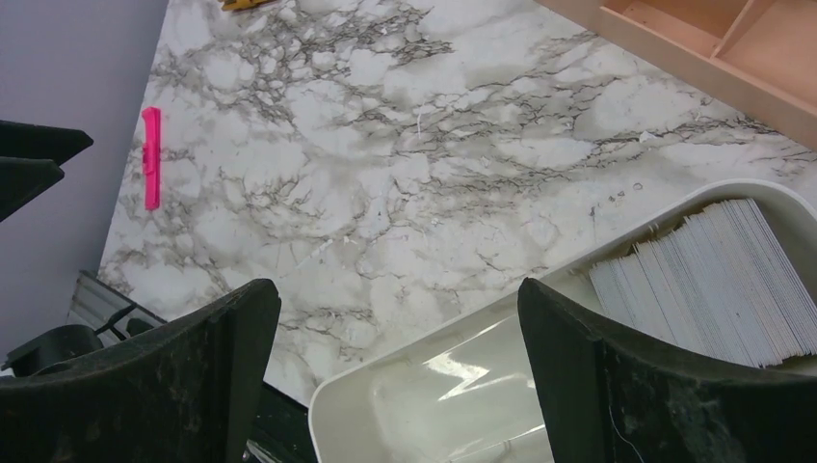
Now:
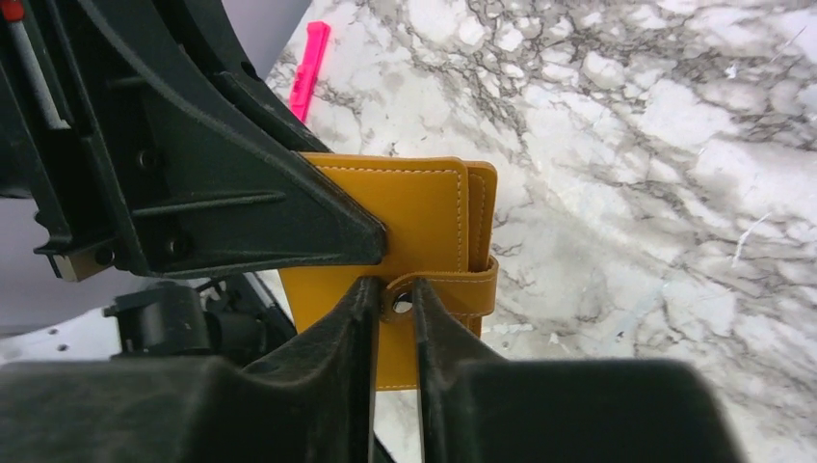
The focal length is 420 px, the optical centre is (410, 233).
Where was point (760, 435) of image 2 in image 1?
[463, 229]
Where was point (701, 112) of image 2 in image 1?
[377, 59]
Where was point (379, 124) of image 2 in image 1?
[208, 159]
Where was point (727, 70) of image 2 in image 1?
[382, 31]
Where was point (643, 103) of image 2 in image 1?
[348, 69]
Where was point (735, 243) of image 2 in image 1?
[416, 124]
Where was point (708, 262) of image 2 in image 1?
[407, 143]
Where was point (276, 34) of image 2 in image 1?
[125, 131]
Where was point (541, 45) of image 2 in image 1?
[287, 61]
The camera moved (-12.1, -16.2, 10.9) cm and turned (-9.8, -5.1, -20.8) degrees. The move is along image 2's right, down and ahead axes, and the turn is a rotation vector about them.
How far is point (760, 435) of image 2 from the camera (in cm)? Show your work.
In image 1: (463, 229)
Lens distortion: small
With the camera's turn undone = (463, 229) rotated by (9.8, 5.1, 20.8) degrees = (513, 184)
Parallax in y = 184 - 435 = -251 px
Pixels from centre = 184 - 233 = -49 px
Depth = (focal length * move down - pixels from centre * move ahead) / parallax = (420 * (-16.2) - (-49) * 10.9) / (-251) = (-6804 - (-534.1)) / (-251) = -6269.9 / (-251) = 25.0 cm
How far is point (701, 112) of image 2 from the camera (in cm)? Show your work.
In image 1: (377, 59)
Lens distortion: small
With the camera's turn undone = (377, 59) rotated by (9.8, 5.1, 20.8) degrees = (496, -25)
Parallax in x = 496 - 701 = -205 px
Pixels from centre = 496 - 410 = 86 px
Depth = (focal length * move right - pixels from centre * move ahead) / parallax = (420 * (-12.1) - 86 * 10.9) / (-205) = (-5082 - 937.4) / (-205) = -6019.4 / (-205) = 29.4 cm
